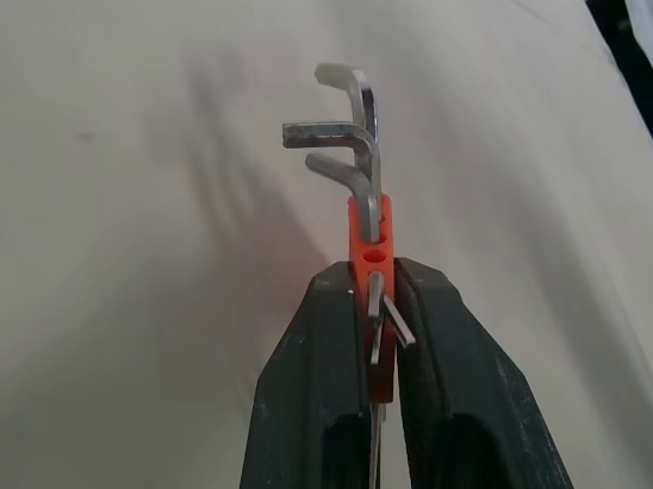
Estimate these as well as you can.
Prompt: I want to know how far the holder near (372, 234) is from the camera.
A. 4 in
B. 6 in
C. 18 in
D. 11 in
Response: A. 4 in

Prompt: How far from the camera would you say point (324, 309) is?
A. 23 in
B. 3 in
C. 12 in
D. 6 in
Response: B. 3 in

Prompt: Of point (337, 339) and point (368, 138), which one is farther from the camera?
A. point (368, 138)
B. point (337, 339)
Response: A. point (368, 138)

